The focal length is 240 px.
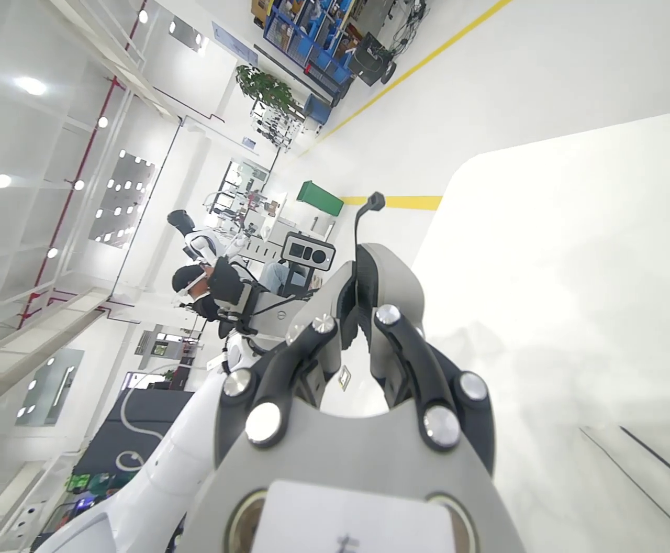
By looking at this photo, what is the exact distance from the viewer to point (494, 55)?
1.50 meters

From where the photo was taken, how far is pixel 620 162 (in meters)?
0.27

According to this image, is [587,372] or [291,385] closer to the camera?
[291,385]

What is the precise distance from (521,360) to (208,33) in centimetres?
658.3

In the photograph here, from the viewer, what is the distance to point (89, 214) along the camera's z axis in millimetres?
5314

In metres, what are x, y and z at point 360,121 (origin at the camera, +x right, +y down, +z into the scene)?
(0.075, -1.925, 3.259)

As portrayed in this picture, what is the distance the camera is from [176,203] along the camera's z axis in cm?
612.1

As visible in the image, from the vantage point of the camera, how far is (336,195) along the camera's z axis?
2.99 m

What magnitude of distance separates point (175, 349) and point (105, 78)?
6267 millimetres

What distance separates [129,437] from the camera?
3.39 metres

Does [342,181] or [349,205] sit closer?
[349,205]

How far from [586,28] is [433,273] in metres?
1.56

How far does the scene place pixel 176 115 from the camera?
591.6 cm

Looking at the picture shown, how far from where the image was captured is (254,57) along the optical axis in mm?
4507

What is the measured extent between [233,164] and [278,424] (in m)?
7.67

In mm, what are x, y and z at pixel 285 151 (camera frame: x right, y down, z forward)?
(-1905, -2943, 6366)

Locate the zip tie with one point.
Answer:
[375, 200]

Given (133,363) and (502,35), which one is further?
(133,363)
